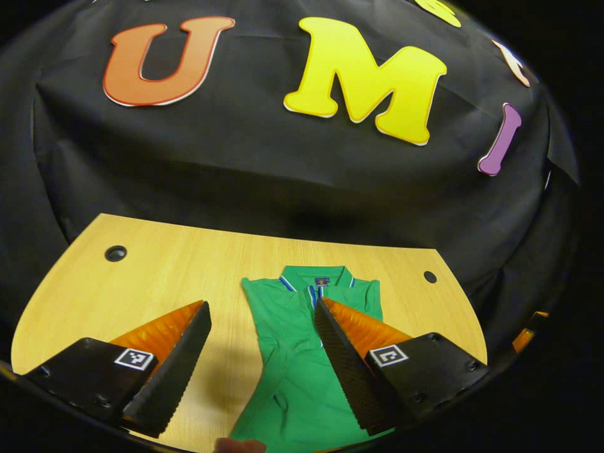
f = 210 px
Question: Distance of pixel (340,297) from the lens?
Answer: The depth is 36.2 centimeters.

Question: How much more depth does pixel (214,336) have than pixel (352,363)?
Answer: 18.7 centimeters.

Question: Can you tell how far the shirt @ (299,352) is from the camera?
Answer: It's about 26.1 centimeters away.

Question: ok so pixel (167,361) and the tabletop @ (160,270), which one is further away from the camera in this shot
Answer: The tabletop @ (160,270) is farther.

